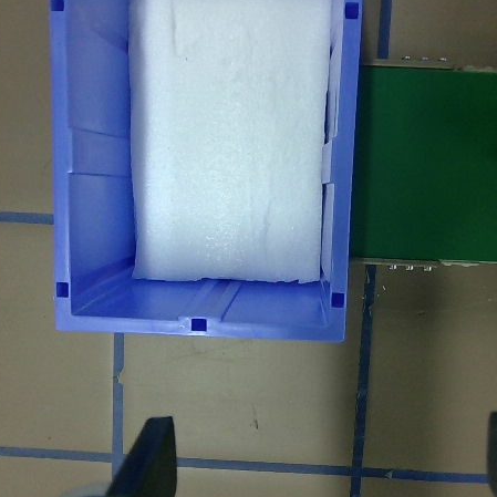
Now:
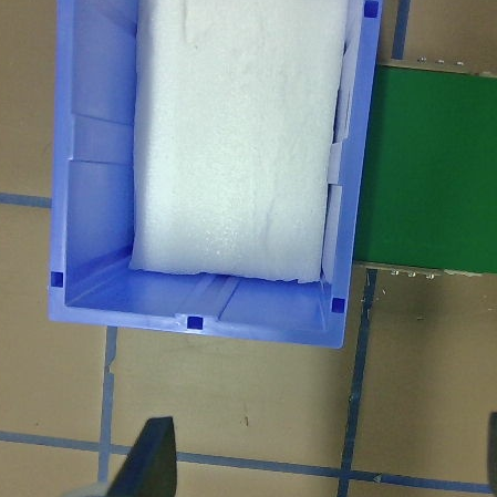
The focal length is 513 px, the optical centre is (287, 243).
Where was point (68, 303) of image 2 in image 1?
[74, 313]
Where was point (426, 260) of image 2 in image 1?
[422, 253]
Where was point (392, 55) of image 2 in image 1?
[377, 56]
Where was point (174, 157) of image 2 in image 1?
[170, 167]
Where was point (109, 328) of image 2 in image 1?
[115, 336]
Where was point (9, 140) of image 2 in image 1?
[9, 159]
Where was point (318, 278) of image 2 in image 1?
[318, 277]
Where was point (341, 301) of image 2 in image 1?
[340, 296]
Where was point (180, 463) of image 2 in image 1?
[193, 469]
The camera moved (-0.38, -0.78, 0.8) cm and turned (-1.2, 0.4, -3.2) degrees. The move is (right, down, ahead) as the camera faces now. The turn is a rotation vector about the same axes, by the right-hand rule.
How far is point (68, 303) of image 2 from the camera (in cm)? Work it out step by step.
In image 1: (74, 313)
Lens distortion: small
With the camera's turn undone = (74, 313) rotated by (1.2, -0.4, 3.2) degrees = (67, 290)
Shift in y = 290 - 303 = -13 px
Pixels from centre = 290 - 243 = 47 px
Depth = (focal length × move down - pixels from centre × move ahead) / shift = (513 × (-0.78) - 47 × 0.8) / (-13) = (-400.14 - 37.6) / (-13) = -437.74 / (-13) = 33.7 cm
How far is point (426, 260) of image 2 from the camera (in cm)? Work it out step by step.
In image 1: (422, 253)
Lens distortion: small
With the camera's turn undone = (422, 253) rotated by (1.2, -0.4, 3.2) degrees = (418, 250)
Shift in y = 250 - 260 = -10 px
Pixels from centre = 250 - 243 = 7 px
Depth = (focal length × move down - pixels from centre × move ahead) / shift = (513 × (-0.78) - 7 × 0.8) / (-10) = (-400.14 - 5.6) / (-10) = -405.74 / (-10) = 40.6 cm
